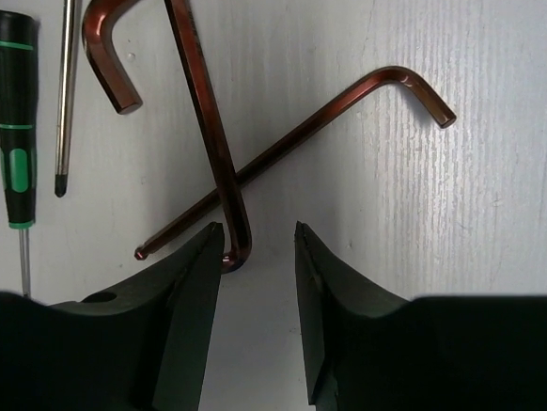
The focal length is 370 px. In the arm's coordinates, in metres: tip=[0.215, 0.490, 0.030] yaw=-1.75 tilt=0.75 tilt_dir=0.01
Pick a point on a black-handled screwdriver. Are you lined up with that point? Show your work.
Black-handled screwdriver: at (11, 43)
Where the gripper would land, going straight down: (264, 224)
Error right in the picture ≈ -0.107 m
Error up in the picture ≈ 0.076 m
Picture right, in the arm's axes = (cos(yaw), sin(yaw)) = (cos(-1.75), sin(-1.75)) = (-0.178, -0.984)
Picture up, in the arm's axes = (-sin(yaw), cos(yaw)) = (0.984, -0.178)
Move = error right · picture right + error up · picture up = -0.107 · (-0.178, -0.984) + 0.076 · (0.984, -0.178) = (0.094, 0.092) m
New position = tip + move = (0.215, 0.490) + (0.094, 0.092) = (0.309, 0.582) m
Distance to move = √(0.094² + 0.092²) = 0.132 m
Lined up (within 0.02 m)? 0.132 ≥ 0.02, so no
